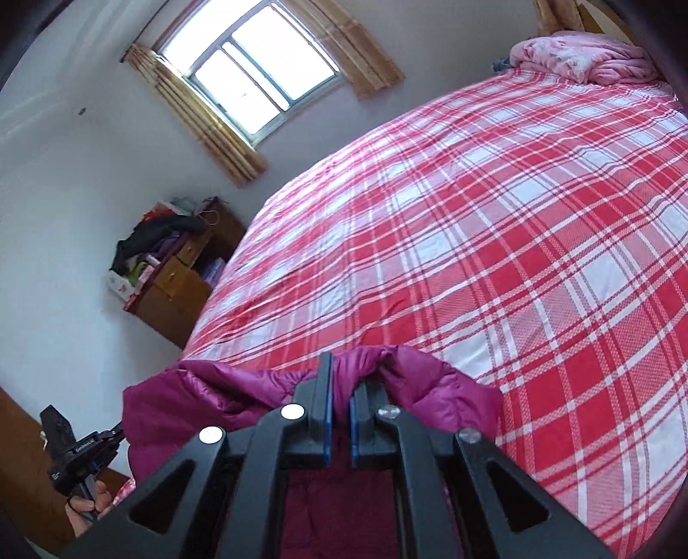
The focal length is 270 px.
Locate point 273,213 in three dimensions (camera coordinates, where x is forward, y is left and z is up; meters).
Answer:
(0.996, 0.250, 0.319)

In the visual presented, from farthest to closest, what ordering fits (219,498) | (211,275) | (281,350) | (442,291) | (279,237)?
(211,275), (279,237), (281,350), (442,291), (219,498)

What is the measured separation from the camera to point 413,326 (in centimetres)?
26.6

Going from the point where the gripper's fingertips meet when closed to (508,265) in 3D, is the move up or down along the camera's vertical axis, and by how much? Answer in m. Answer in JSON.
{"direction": "up", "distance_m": 0.065}

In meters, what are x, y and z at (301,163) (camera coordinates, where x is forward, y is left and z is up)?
(1.856, 0.267, 1.007)

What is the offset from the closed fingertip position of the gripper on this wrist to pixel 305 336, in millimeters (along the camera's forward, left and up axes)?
(239, 45, -26)

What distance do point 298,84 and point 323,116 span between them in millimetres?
357

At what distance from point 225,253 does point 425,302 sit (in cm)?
214.3

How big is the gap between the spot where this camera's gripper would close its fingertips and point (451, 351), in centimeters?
14.2

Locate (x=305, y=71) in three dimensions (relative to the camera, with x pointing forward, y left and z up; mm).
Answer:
(1415, 225, 1628)

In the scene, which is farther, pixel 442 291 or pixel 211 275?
pixel 211 275

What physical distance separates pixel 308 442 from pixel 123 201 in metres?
2.675

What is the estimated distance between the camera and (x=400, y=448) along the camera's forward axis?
63 millimetres

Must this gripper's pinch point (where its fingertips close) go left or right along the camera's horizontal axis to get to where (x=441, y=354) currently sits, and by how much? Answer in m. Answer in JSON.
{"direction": "right", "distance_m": 0.096}

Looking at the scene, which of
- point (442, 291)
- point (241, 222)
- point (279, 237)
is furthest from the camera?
point (241, 222)

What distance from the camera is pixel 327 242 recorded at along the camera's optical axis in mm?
511

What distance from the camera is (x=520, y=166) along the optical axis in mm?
296

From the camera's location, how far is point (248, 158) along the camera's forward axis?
1.800 meters

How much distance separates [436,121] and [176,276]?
1.742 m

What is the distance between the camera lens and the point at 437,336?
0.241m

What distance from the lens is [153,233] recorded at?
1.621 m

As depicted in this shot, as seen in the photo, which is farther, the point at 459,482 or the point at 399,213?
the point at 399,213

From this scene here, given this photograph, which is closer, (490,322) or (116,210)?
(490,322)

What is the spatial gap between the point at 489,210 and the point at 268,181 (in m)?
2.011

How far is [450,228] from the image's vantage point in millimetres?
321

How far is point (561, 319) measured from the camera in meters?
0.162

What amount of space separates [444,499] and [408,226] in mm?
381
